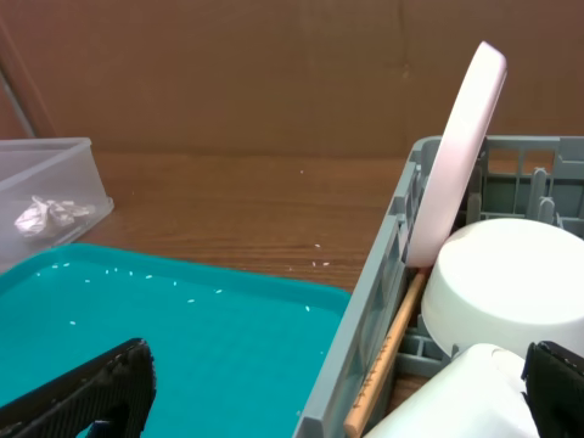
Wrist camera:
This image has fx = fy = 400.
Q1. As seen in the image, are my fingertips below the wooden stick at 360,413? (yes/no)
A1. No

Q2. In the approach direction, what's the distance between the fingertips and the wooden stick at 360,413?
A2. Roughly 56 mm

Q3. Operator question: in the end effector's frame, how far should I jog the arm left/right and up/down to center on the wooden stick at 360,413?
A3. Right: 10 mm, then down: 87 mm

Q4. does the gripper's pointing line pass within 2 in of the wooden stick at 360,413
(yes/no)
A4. No

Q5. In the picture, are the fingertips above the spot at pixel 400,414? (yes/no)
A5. Yes

